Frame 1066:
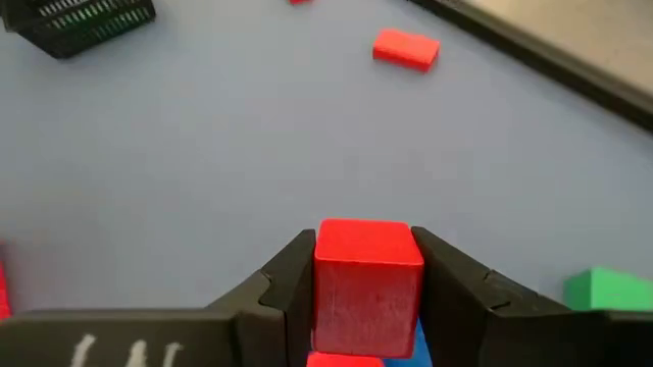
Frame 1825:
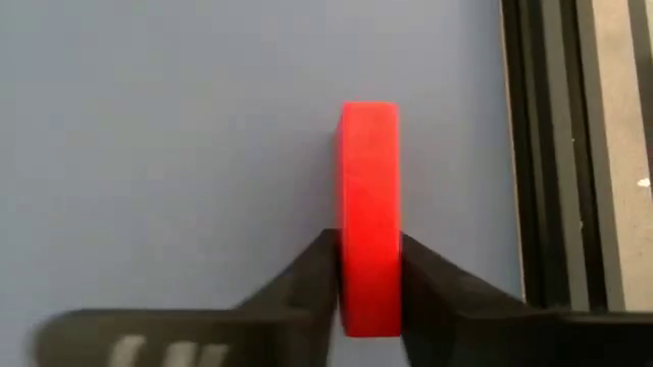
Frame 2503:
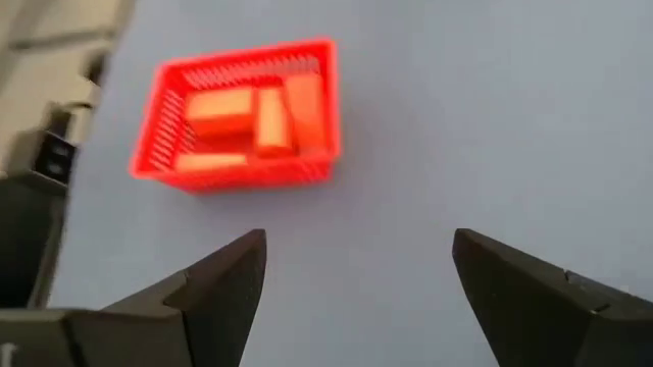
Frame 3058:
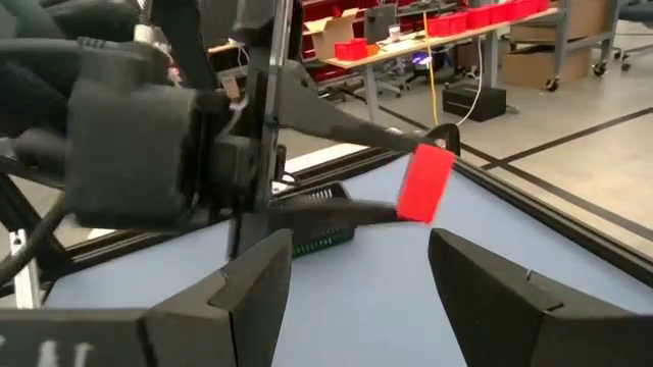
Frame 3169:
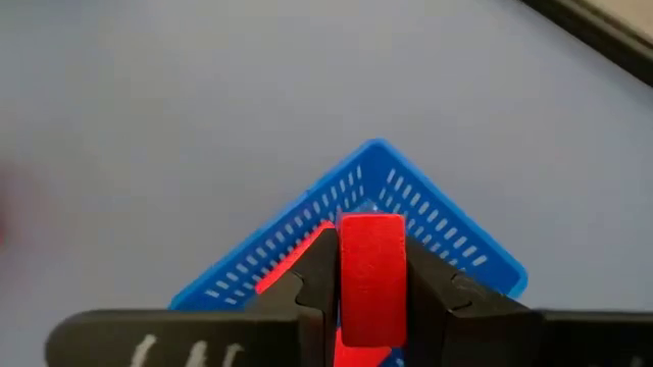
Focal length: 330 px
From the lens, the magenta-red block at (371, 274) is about 7.5 centimeters away.
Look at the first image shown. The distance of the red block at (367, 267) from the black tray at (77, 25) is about 44.3 centimeters.
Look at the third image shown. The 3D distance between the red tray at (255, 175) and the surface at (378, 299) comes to 12.2 centimeters.
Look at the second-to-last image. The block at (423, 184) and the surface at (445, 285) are 5.8 centimeters apart.
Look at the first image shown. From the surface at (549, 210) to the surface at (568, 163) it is 4.7 centimeters.
